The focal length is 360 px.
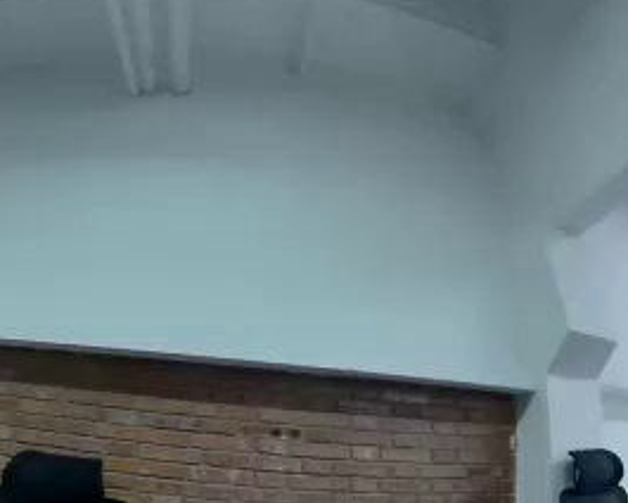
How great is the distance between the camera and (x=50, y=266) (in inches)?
44.10

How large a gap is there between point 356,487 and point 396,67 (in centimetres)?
219.6

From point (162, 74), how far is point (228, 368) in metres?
1.486

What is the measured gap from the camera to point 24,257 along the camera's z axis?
110.5cm

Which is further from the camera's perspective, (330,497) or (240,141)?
(240,141)

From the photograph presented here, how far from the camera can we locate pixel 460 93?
238.3 centimetres

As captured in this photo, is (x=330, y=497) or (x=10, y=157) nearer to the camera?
(x=330, y=497)

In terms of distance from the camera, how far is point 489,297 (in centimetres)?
167.5

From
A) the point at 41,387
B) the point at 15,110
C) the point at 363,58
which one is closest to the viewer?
the point at 41,387

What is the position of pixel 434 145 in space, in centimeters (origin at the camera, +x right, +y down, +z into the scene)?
(66.5, -57.8, 211.7)

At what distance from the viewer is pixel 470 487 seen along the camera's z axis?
1323mm

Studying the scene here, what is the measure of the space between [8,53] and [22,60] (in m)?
0.095

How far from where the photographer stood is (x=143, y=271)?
48.21 inches

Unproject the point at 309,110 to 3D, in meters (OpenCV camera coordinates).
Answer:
(0.001, -0.731, 1.968)

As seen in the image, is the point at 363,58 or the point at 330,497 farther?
the point at 363,58

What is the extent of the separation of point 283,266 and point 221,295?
0.883 feet

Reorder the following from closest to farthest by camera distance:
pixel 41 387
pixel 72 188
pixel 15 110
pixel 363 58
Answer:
1. pixel 41 387
2. pixel 72 188
3. pixel 15 110
4. pixel 363 58

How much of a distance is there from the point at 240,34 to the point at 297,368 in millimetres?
1773

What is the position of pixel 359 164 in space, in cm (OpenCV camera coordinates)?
(21.8, -40.8, 184.1)

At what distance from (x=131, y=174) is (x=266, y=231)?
0.635 meters

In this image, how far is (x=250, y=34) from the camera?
1.954 meters

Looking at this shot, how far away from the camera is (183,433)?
1.077 meters

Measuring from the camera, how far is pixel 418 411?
141.7 cm
